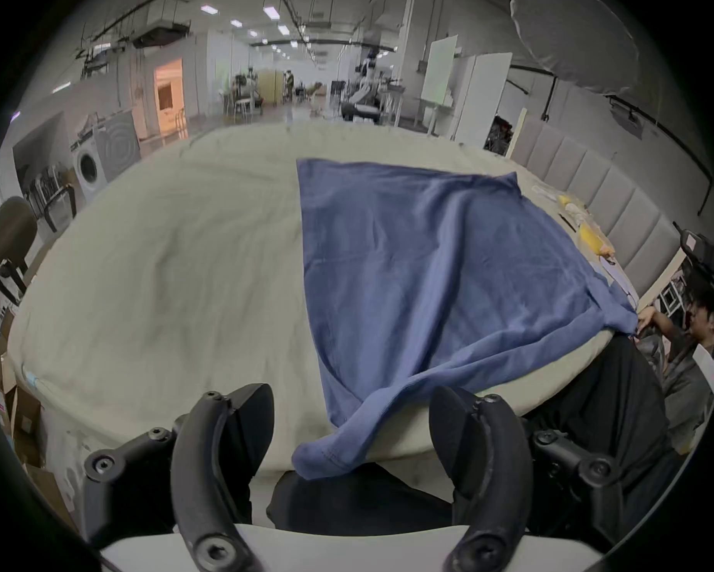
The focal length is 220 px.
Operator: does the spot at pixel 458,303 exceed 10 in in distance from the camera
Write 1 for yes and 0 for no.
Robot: 0
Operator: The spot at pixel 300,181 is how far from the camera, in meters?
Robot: Around 0.325 m.
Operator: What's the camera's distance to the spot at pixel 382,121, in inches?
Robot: 136.4 in.
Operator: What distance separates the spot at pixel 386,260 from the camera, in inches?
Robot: Somewhere near 8.8 in.
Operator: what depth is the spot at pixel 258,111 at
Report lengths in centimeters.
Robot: About 401.4 cm from the camera.
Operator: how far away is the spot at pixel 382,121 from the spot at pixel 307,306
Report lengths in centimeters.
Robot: About 461.8 cm.
